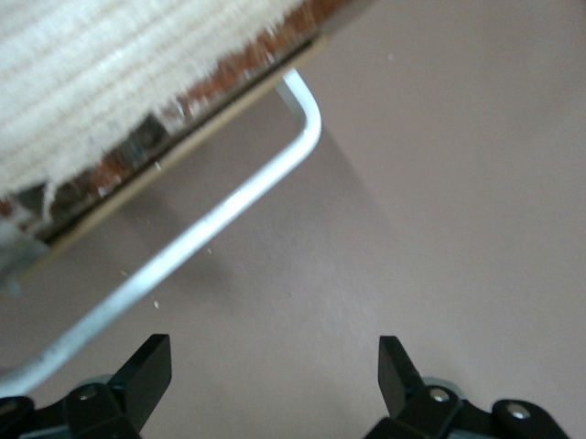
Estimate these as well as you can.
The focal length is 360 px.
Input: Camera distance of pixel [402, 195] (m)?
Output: 0.330 m.
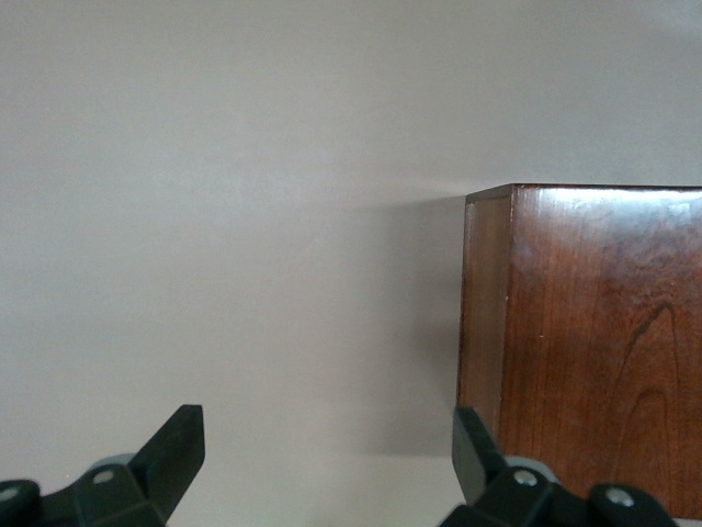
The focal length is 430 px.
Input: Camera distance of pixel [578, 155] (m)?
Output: 0.608 m.
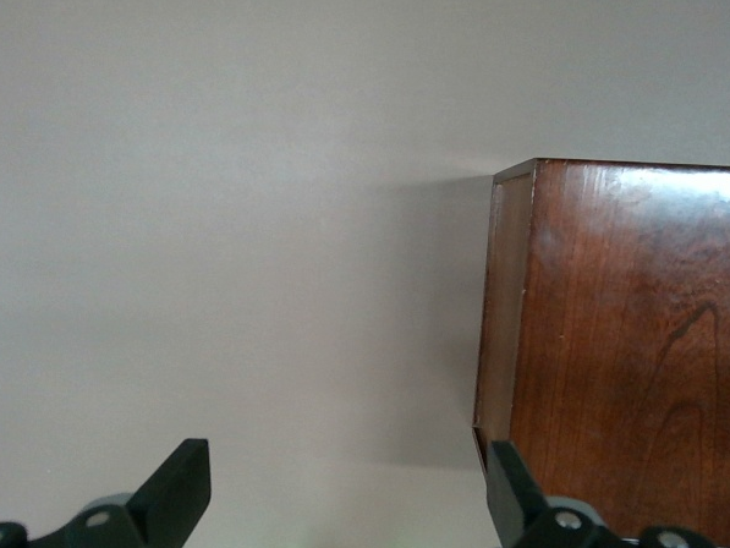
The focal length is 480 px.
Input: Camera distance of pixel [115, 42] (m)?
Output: 0.627 m.
